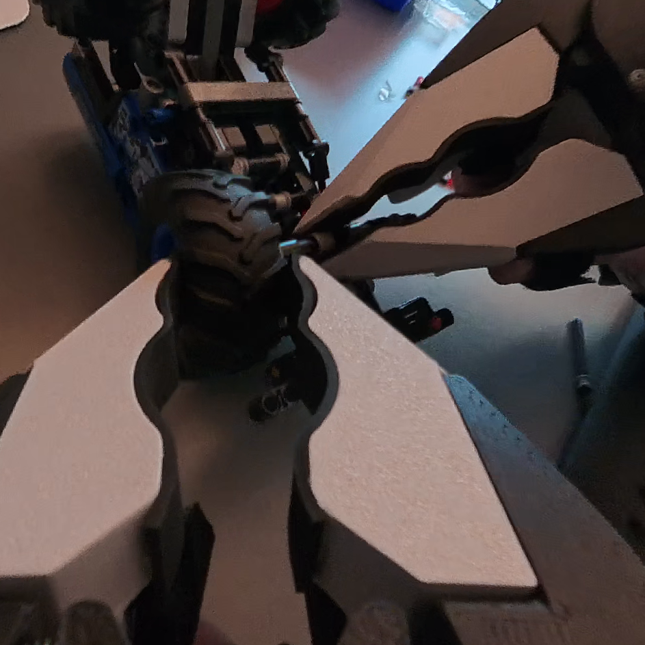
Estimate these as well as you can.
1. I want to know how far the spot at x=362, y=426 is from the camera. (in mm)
85 mm
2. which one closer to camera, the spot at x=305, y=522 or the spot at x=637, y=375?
The spot at x=305, y=522
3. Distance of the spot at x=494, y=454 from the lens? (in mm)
83 mm
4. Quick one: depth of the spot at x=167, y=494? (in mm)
71 mm
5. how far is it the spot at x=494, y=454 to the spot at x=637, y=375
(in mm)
280 mm
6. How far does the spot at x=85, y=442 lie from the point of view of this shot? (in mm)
76 mm
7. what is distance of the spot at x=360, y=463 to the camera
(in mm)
79 mm
